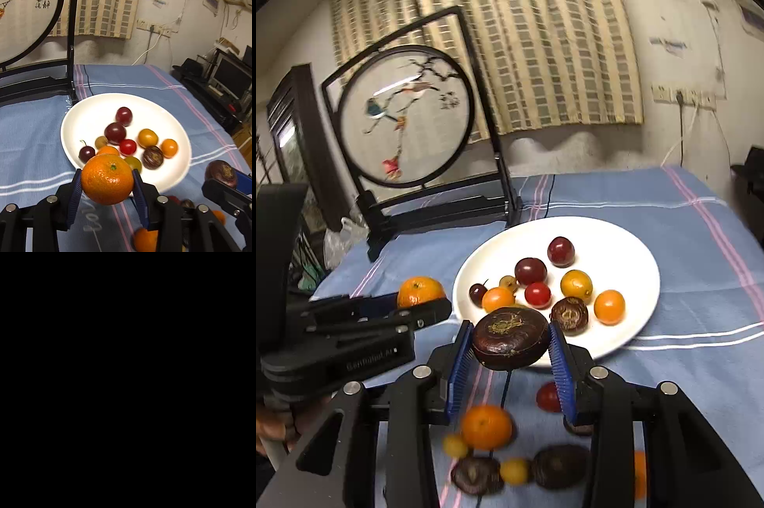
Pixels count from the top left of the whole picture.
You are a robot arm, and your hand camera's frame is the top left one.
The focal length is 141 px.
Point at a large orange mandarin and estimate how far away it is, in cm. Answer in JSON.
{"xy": [107, 178], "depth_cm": 9.6}
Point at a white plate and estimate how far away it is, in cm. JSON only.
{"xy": [86, 116], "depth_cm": 29.7}
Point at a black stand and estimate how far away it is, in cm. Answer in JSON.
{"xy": [13, 88], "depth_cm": 28.7}
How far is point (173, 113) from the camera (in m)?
0.375
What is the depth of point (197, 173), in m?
0.244
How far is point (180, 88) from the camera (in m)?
0.478
